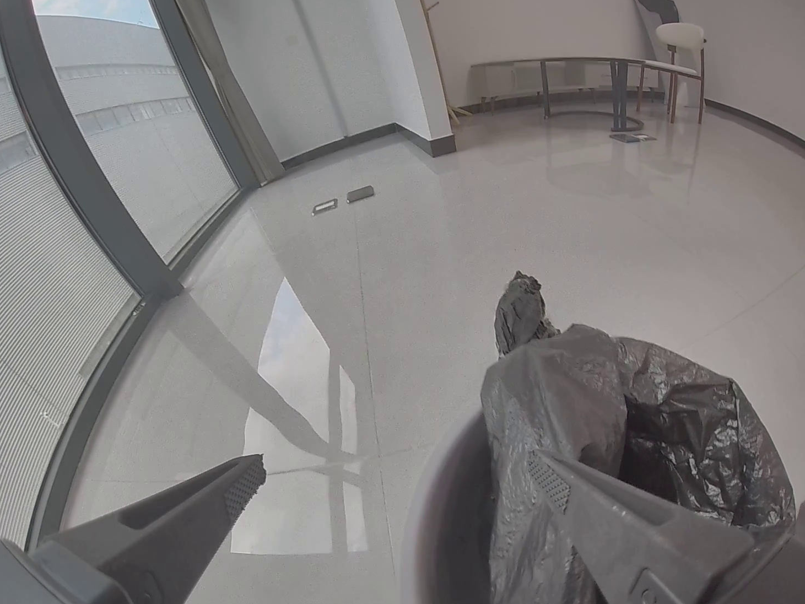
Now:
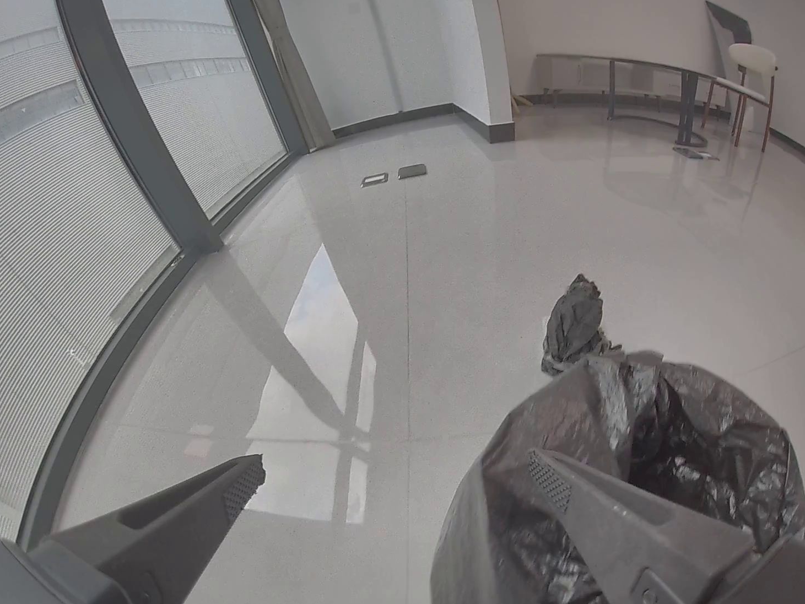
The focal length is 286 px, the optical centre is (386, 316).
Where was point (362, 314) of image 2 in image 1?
[332, 340]
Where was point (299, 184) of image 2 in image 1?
[254, 219]
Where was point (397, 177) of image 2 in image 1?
[346, 202]
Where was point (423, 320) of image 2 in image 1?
[385, 338]
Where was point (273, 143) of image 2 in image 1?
[224, 180]
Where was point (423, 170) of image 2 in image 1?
[370, 191]
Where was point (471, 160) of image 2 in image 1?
[417, 176]
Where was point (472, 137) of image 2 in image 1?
[416, 153]
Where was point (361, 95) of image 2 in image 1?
[306, 124]
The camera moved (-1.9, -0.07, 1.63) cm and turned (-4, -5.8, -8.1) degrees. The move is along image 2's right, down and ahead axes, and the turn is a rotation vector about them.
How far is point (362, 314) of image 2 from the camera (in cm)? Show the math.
Match in image 1: (332, 340)
Lens distortion: small
Corrected for the turn = (332, 340) rotated by (4, 5.8, 8.1) degrees = (360, 314)
Shift in x = 360 - 362 = -2 px, too small to triangulate
Depth by eye ≈ 59.5 cm
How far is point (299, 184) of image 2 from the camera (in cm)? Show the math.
Match in image 1: (254, 219)
Lens distortion: too large to triangulate
Depth by eye ≈ 146.5 cm
